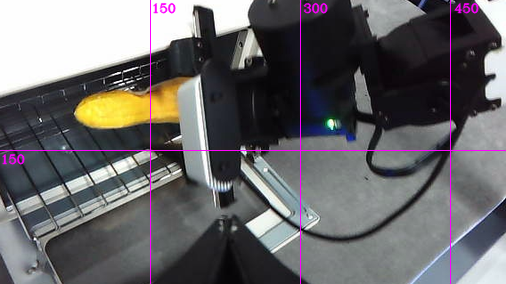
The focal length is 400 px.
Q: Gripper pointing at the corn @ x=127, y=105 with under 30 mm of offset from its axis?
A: no
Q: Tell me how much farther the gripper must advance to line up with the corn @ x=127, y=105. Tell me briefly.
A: Along the gripper's pointing direction, the corn @ x=127, y=105 lies ahead of the fingertips by 209 mm.
